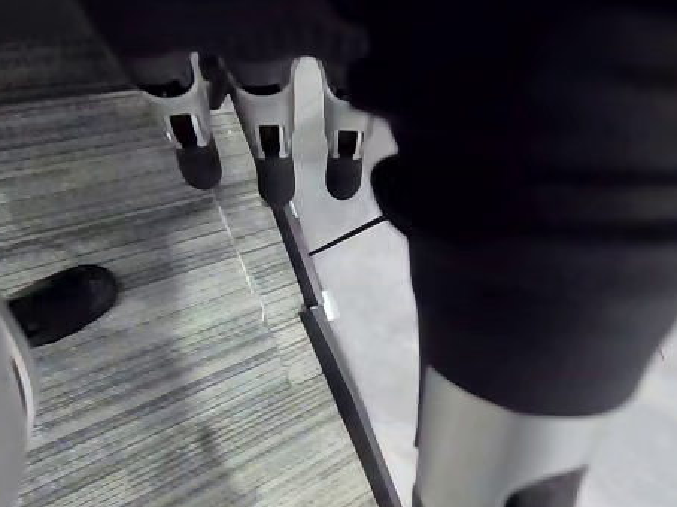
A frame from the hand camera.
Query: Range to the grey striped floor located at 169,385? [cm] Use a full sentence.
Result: The grey striped floor located at 169,385 has a depth from the camera of 56.8 cm.
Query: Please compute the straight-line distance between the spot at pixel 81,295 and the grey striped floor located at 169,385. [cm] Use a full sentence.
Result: The distance from the spot at pixel 81,295 to the grey striped floor located at 169,385 is 15.4 cm.
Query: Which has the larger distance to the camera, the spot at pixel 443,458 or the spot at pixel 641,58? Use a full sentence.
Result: Comparing the spot at pixel 641,58 and the spot at pixel 443,458, the more distant object is the spot at pixel 443,458.
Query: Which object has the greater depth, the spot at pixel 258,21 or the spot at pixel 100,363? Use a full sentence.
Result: Of the spot at pixel 258,21 and the spot at pixel 100,363, the more distant from the viewpoint is the spot at pixel 100,363.
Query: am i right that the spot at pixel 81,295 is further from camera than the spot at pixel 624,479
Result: Yes
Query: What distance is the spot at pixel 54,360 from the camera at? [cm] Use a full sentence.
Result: The spot at pixel 54,360 has a depth from the camera of 51.2 cm.
